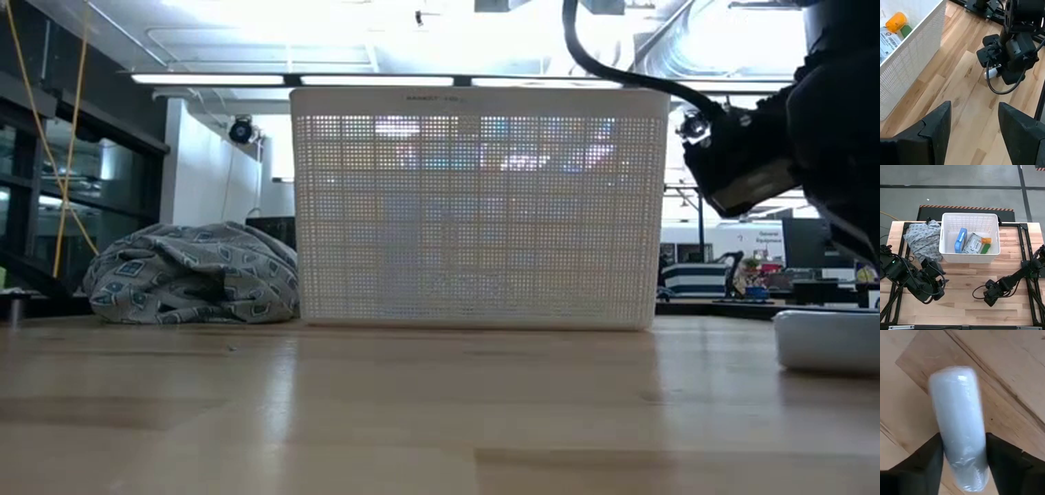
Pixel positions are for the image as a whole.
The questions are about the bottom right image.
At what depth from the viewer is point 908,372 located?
0.096 m

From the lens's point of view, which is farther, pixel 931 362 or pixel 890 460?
pixel 890 460

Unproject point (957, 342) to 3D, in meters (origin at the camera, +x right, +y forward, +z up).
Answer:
(-0.003, 0.087, 0.041)

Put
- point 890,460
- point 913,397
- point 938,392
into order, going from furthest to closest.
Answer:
point 890,460
point 913,397
point 938,392

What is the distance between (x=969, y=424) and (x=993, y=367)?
3.7 centimetres

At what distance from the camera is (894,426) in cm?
11.3

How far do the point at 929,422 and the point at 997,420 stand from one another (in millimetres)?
48

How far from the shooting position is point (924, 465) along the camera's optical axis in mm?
60

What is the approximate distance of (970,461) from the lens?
95mm

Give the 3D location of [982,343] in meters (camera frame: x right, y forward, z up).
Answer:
(0.012, 0.086, 0.040)

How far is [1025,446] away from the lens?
0.110m

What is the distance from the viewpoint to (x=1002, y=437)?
109 mm

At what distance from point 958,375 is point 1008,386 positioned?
0.116 ft

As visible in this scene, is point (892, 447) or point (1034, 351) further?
point (892, 447)

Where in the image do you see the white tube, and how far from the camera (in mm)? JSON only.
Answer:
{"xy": [959, 430], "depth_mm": 87}

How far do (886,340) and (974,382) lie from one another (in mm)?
62

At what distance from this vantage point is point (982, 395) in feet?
0.321

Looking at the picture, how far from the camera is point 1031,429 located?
10.5cm
